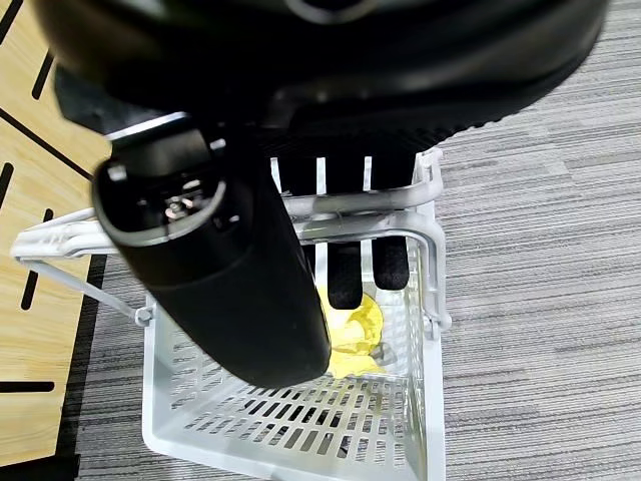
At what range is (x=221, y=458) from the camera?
0.28m

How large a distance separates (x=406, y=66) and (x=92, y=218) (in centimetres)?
19.0

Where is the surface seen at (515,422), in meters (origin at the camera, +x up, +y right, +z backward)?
(-0.299, 0.340, -0.526)

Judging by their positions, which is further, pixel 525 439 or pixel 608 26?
pixel 608 26

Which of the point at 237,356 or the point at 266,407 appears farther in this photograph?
the point at 266,407

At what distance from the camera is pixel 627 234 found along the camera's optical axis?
2.068 feet

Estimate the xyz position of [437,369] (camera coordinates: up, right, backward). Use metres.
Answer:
(-0.084, 0.084, -0.216)

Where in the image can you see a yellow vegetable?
(351, 326)

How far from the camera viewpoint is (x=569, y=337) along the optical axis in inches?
22.33

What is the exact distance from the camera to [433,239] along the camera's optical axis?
4.97 inches

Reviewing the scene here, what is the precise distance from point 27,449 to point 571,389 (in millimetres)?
929

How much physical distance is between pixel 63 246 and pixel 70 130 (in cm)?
71.0

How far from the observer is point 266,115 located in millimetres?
51

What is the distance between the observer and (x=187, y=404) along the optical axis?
323 millimetres

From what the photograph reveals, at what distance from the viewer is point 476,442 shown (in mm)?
522

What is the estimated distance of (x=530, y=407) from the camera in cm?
53.2

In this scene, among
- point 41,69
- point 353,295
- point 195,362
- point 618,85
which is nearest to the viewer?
point 353,295

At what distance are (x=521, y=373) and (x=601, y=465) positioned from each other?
176 mm
